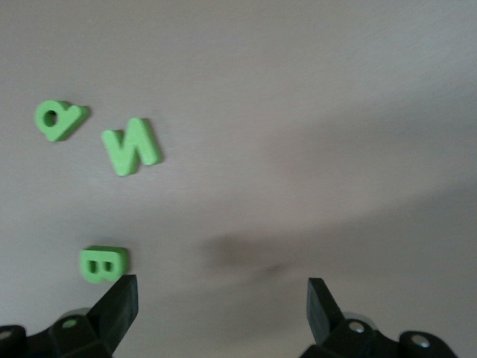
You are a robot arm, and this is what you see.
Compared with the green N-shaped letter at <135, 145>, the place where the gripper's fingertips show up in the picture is lower.
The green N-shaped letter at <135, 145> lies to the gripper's left.
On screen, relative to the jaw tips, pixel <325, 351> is lower.
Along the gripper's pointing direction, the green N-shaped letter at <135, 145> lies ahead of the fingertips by 0.03 m.
